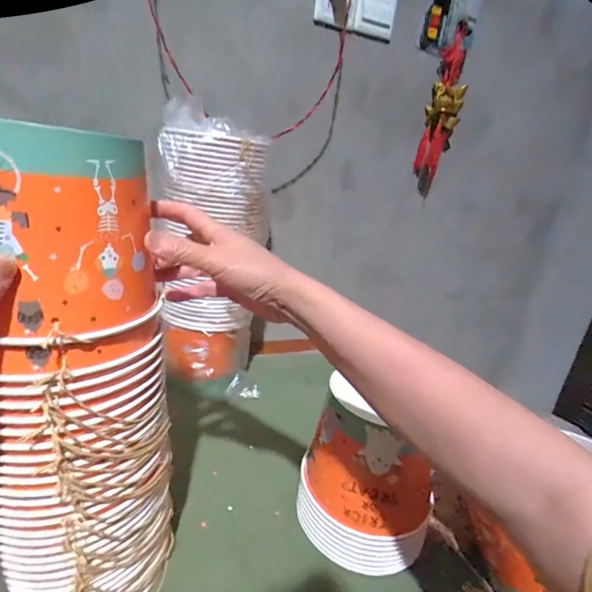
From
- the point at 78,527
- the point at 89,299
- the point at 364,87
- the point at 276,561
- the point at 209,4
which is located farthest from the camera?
the point at 364,87

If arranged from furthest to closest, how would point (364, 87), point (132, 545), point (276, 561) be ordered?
1. point (364, 87)
2. point (276, 561)
3. point (132, 545)

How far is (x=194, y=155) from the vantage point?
56.8cm

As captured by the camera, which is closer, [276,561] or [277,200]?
[276,561]

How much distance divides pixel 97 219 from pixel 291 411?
1.698 feet

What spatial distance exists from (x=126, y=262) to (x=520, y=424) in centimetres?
29.6

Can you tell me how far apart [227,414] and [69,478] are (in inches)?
14.92

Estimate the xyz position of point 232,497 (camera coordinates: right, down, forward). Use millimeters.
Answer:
(-83, 266, 514)

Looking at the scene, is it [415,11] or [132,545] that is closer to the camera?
[132,545]

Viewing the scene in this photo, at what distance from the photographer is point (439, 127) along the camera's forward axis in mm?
880

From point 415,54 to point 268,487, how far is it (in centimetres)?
90.5

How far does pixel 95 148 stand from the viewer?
254 millimetres

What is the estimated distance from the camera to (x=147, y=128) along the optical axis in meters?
0.722

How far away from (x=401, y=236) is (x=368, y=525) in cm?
93.2

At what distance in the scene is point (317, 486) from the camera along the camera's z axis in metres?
0.453

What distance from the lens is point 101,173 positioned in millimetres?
260

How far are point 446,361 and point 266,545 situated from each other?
33.2 cm

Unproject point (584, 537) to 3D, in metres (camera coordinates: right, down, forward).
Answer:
(0.159, 0.133, 0.216)

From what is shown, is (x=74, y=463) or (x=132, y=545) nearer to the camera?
(x=74, y=463)

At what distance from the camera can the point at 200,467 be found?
557 mm

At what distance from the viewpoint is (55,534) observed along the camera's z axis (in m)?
0.306

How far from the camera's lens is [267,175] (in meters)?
0.852

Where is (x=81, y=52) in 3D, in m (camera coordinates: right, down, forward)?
(-0.361, -0.408, 0.655)
